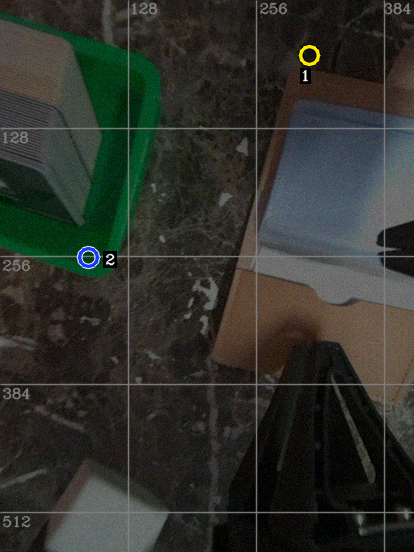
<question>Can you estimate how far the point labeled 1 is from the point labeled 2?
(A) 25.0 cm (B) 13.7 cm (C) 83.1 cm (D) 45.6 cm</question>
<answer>(B)</answer>
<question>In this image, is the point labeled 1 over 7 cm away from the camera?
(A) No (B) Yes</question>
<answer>(B)</answer>
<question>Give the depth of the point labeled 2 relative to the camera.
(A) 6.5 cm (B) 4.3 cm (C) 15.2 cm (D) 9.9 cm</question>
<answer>(C)</answer>
